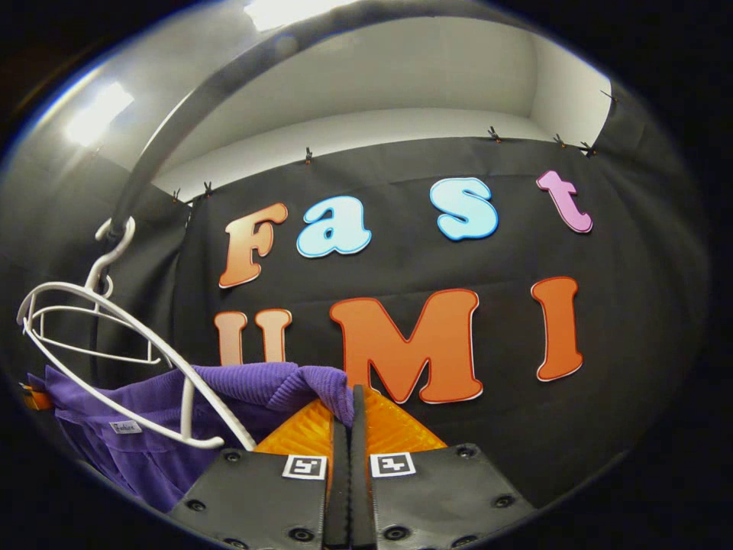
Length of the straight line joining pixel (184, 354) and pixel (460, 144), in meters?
Approximately 1.370 meters

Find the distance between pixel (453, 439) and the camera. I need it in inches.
Approximately 16.3 inches

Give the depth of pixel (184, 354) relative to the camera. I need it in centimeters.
Approximately 69.4 centimeters

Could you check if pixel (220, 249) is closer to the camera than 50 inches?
Yes

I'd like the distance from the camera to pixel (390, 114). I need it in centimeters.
Approximately 141.5 centimeters

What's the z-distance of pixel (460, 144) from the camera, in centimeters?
Approximately 73.7 centimeters

